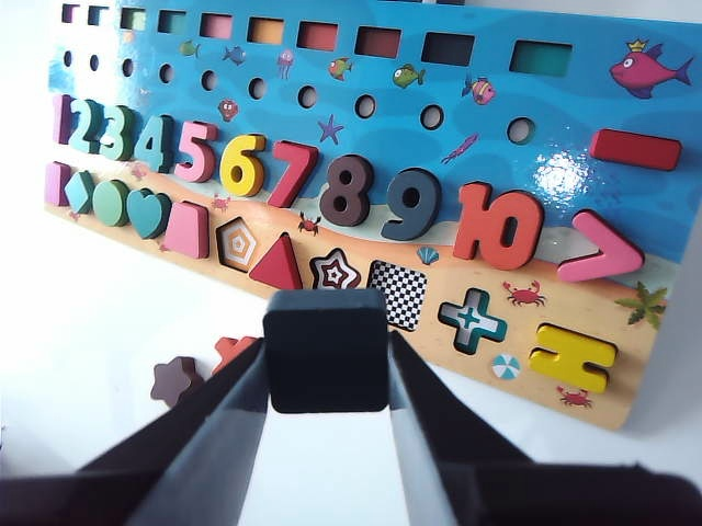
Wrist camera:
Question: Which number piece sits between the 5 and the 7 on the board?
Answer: A yellow 6

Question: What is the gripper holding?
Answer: A dark square block

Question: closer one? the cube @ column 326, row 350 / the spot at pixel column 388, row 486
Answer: The cube @ column 326, row 350.

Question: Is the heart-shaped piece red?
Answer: No, it's teal

